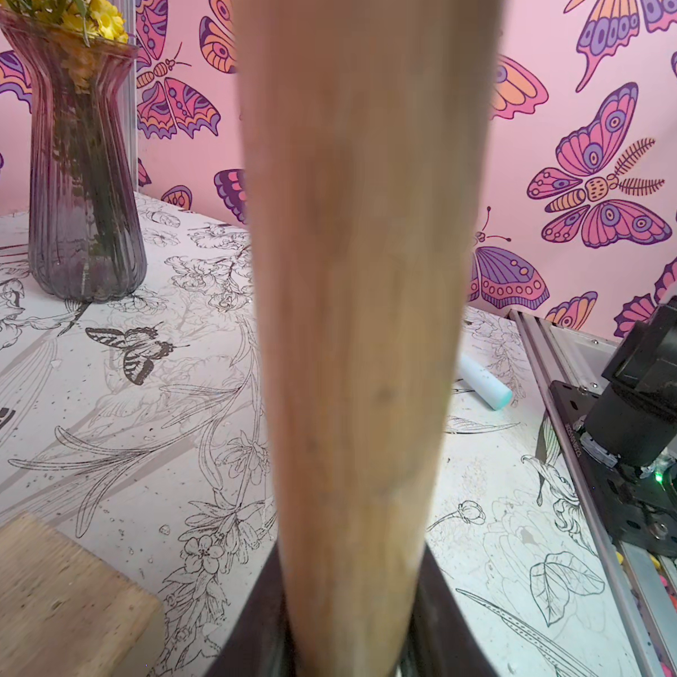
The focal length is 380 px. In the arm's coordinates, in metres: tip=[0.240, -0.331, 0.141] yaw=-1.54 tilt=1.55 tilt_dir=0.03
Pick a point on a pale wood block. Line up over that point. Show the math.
Pale wood block: pixel (5, 597)
Going straight down, the gripper lands: below the picture
Gap right in the picture ≈ -0.118 m
Gap up in the picture ≈ 0.025 m
Picture right, in the arm's axes = (cos(yaw), sin(yaw)) = (cos(-1.54), sin(-1.54)) = (0.031, -1.000)
Picture up, in the arm's axes = (-sin(yaw), cos(yaw)) = (1.000, 0.031)
Move = gap right × picture right + gap up × picture up = -0.118 × (0.031, -1.000) + 0.025 × (1.000, 0.031) = (0.021, 0.119) m
Goal = tip + move = (0.240, -0.331) + (0.021, 0.119) = (0.261, -0.212) m
Length of the move = √(0.021² + 0.119²) = 0.121 m
Lined up to begin with (within 0.02 m)? 0.121 ≥ 0.02, so no
